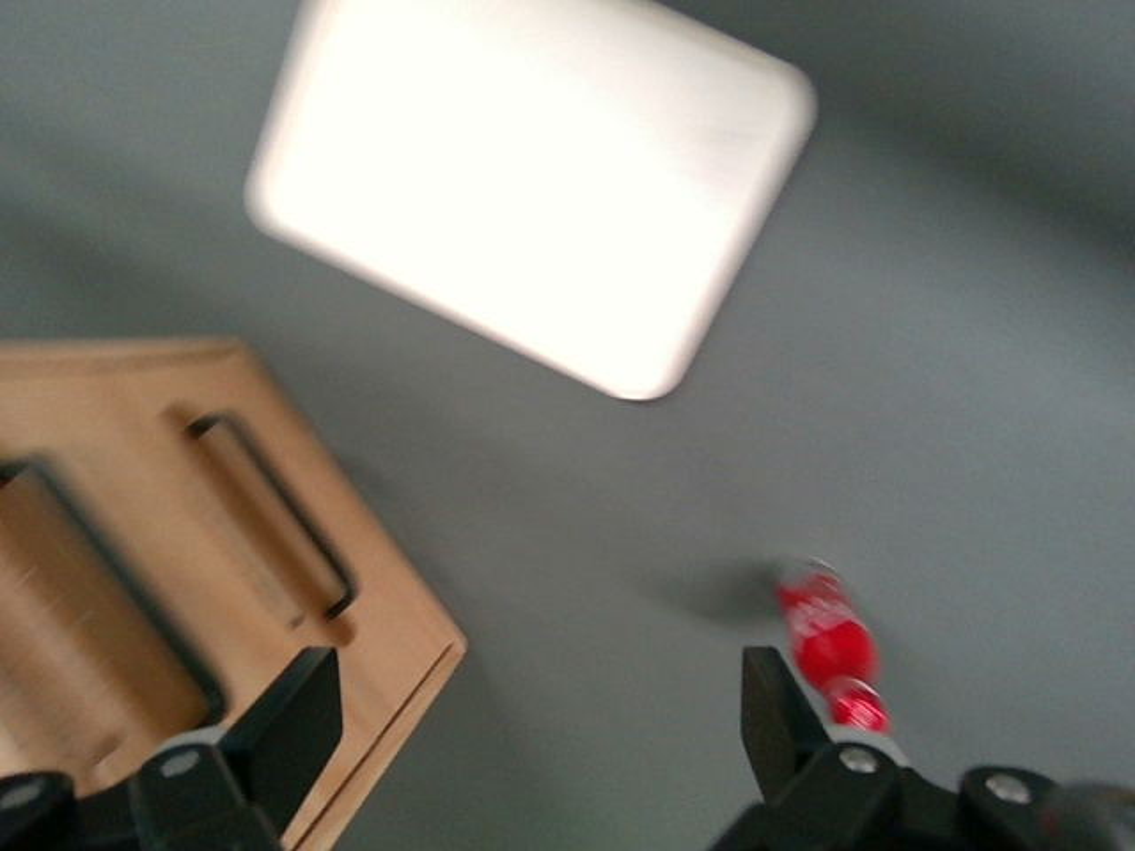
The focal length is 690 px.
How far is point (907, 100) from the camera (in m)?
0.485
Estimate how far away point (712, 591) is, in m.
0.571
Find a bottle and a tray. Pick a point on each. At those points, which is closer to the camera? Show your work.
Bottle: pixel (829, 648), depth ≈ 44.6 cm
Tray: pixel (532, 176), depth ≈ 53.8 cm
Depths: 44.6 < 53.8
Closer: bottle
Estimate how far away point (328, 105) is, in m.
0.554
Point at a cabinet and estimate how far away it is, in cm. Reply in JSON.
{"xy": [160, 532], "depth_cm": 39.8}
